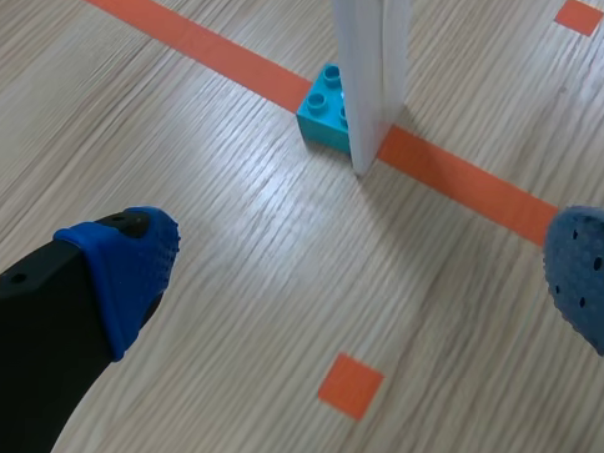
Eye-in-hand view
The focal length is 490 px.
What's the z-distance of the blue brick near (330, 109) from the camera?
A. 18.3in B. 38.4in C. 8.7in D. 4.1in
C
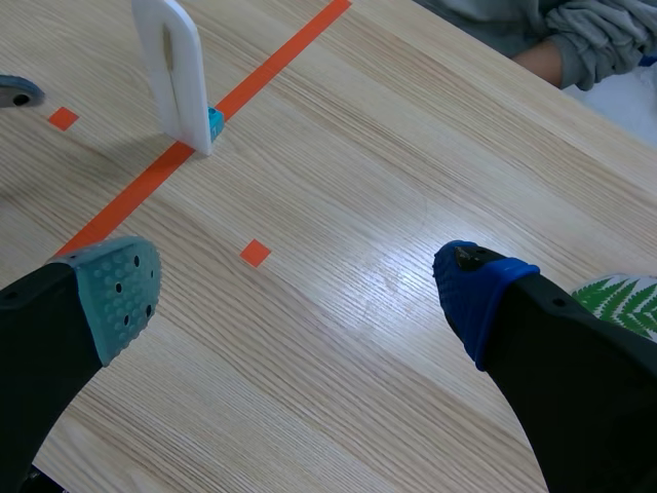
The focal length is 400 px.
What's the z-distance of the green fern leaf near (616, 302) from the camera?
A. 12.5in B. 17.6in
A
